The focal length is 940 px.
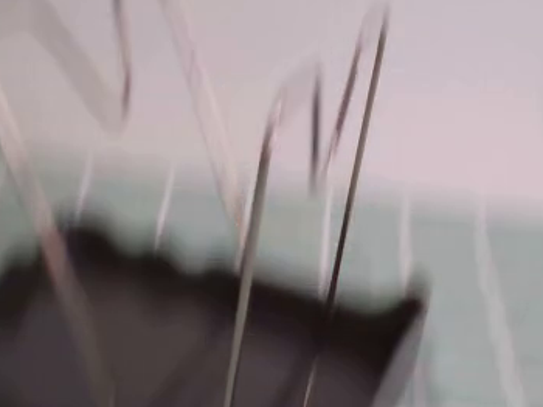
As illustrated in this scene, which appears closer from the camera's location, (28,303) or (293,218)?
(28,303)

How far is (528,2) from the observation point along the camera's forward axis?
53.7 centimetres

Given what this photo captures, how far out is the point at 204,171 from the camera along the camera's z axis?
1.970ft

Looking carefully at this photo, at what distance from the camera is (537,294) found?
1.718 ft

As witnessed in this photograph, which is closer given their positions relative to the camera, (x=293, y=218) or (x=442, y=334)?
(x=442, y=334)

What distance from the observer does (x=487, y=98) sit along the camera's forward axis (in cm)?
56.7

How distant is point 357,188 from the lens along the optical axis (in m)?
0.60

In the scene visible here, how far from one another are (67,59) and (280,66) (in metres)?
0.12

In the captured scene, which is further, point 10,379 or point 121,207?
point 121,207

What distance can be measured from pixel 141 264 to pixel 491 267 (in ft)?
0.66

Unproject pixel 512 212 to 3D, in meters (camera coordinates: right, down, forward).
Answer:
(0.157, 0.005, 0.605)

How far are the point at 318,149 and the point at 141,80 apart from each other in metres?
0.11

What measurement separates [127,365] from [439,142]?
0.830ft

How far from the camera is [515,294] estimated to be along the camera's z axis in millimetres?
521

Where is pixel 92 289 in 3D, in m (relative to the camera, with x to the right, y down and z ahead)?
(-0.091, 0.044, 0.484)

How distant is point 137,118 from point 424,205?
0.19 metres

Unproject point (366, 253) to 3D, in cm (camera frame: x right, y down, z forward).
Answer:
(5.5, 2.9, 54.2)

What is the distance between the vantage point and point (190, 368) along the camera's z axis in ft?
1.43

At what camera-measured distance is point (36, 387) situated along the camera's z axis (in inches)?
16.23

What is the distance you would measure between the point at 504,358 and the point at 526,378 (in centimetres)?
1.7

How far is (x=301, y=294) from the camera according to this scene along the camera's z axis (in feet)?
1.64
